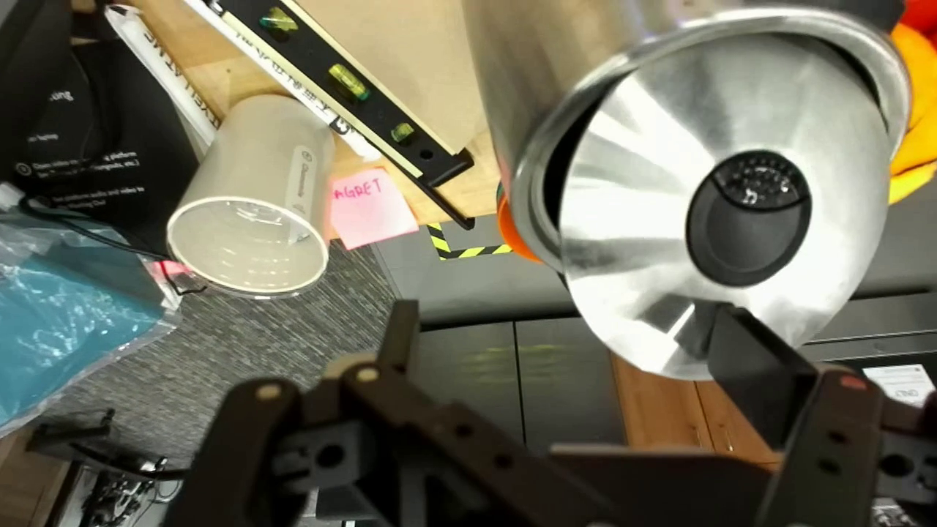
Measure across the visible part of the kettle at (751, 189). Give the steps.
Physical span ≈ 11.5 cm
Endpoints: (507, 189), (887, 189)
Apparent span = 887 − 507 = 380 px
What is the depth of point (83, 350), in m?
0.316
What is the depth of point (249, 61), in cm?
37.4
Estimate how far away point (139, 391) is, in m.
2.622
